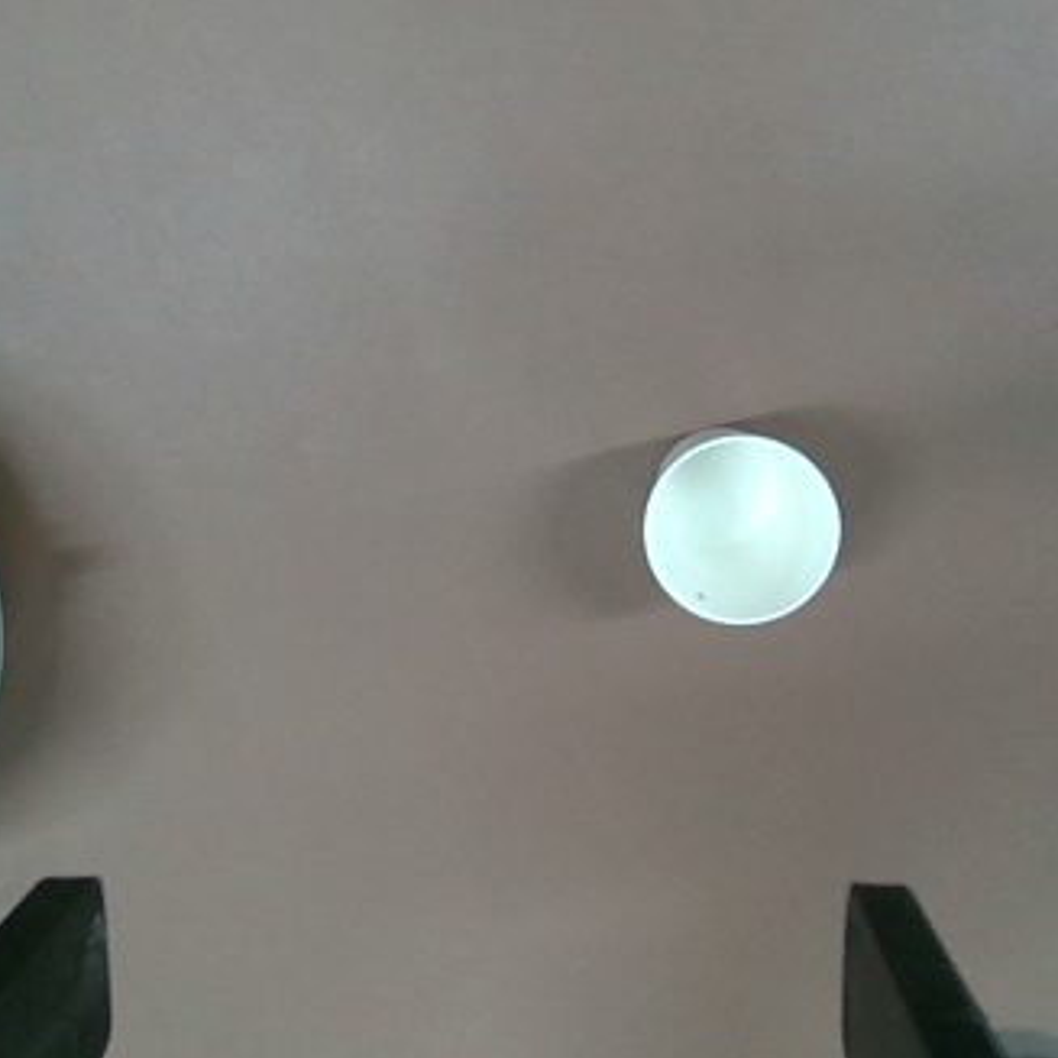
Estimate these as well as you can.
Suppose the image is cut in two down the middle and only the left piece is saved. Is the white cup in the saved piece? no
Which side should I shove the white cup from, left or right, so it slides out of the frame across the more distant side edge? right
